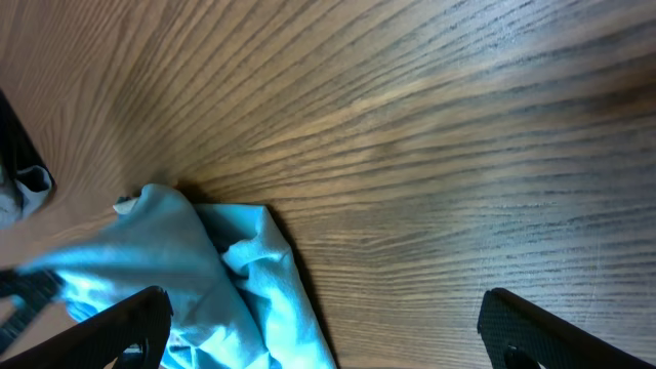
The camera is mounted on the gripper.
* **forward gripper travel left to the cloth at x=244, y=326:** 8.9cm
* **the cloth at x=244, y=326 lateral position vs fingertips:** left 5.4cm
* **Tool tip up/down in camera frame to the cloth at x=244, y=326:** down
